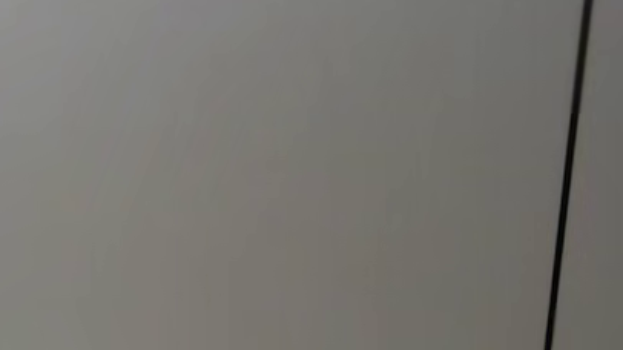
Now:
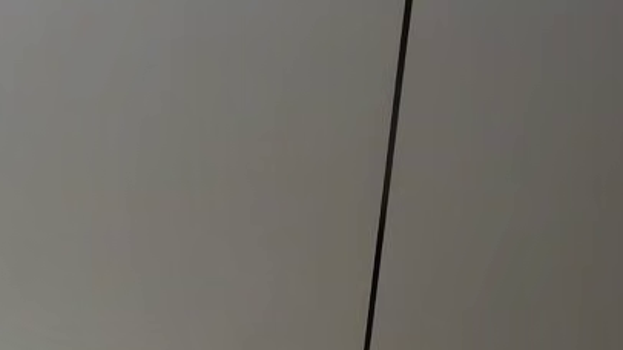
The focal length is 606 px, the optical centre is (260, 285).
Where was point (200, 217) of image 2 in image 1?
[348, 343]
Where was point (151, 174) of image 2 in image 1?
[291, 296]
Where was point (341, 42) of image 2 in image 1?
[519, 144]
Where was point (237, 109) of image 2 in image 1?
[393, 223]
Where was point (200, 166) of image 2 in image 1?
[348, 287]
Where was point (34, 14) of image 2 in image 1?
[165, 131]
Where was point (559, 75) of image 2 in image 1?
out of view
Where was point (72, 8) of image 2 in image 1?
[207, 123]
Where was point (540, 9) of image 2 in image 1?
out of view
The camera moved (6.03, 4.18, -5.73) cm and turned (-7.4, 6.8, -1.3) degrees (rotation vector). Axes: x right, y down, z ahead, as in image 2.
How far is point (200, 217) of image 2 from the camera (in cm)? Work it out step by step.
Same point in image 1: (348, 343)
Lens distortion: small
Corrected for the turn = (348, 343) rotated by (7.4, -6.8, 1.3) degrees = (275, 265)
Parallax in x = 275 - 200 = 75 px
Pixels from centre = 275 - 260 = 15 px
Depth = (focal length * move right - pixels from centre * move ahead) / parallax = (606 * 6.03 - 15 * (-5.73)) / 75 = (3654.18 - (-85.95)) / 75 = 3740.13 / 75 = 49.9 cm
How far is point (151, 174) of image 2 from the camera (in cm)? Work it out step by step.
Same point in image 1: (291, 296)
Lens distortion: small
Corrected for the turn = (291, 296) rotated by (7.4, -6.8, 1.3) degrees = (220, 217)
Parallax in x = 220 - 151 = 69 px
Pixels from centre = 220 - 260 = -40 px
Depth = (focal length * move right - pixels from centre * move ahead) / parallax = (606 * 6.03 - (-40) * (-5.73)) / 69 = (3654.18 - 229.2) / 69 = 3424.98 / 69 = 49.6 cm
